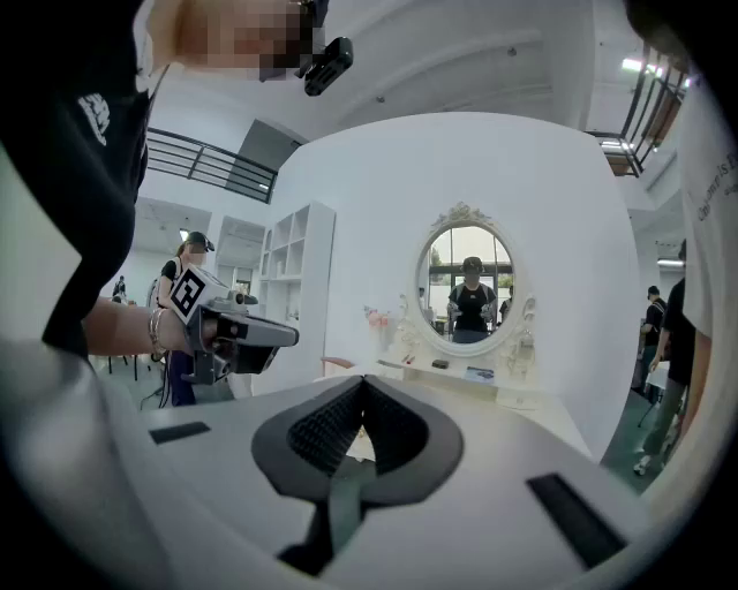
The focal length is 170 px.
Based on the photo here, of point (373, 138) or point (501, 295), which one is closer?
point (501, 295)

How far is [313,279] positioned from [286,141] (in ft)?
13.635

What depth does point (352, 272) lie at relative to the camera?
126.7cm

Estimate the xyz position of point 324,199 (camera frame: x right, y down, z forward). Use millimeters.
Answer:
(-433, -933, 1615)

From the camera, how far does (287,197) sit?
228.5 cm

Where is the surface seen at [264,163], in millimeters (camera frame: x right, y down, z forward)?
(-2132, -2683, 2812)

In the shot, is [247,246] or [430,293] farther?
[247,246]

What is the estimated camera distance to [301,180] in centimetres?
206.0

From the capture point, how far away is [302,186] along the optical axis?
2005 millimetres

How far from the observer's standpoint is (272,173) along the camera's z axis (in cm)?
291.3

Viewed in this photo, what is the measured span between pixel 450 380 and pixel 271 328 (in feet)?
2.331

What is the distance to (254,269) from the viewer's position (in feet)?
10.929

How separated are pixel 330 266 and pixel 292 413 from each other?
56.52 inches

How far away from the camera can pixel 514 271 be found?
0.594 metres

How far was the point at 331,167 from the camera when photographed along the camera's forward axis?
5.315 ft

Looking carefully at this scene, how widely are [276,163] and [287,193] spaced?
1.618 m

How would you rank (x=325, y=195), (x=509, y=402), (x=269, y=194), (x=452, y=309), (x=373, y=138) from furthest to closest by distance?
1. (x=269, y=194)
2. (x=325, y=195)
3. (x=373, y=138)
4. (x=452, y=309)
5. (x=509, y=402)

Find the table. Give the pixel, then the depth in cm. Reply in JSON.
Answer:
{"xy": [507, 396], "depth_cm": 47.7}
